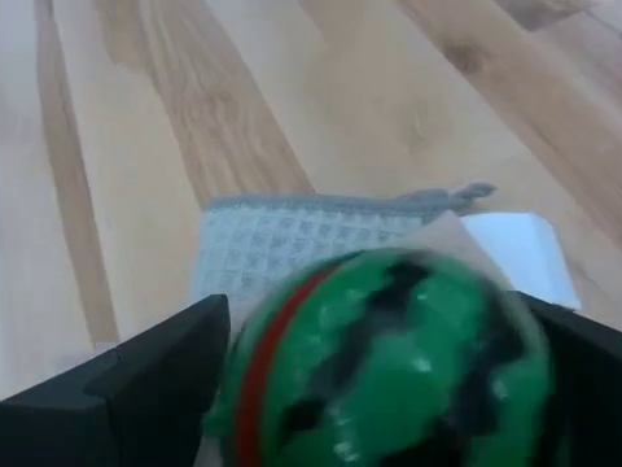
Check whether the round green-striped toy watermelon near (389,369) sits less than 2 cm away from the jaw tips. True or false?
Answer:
false
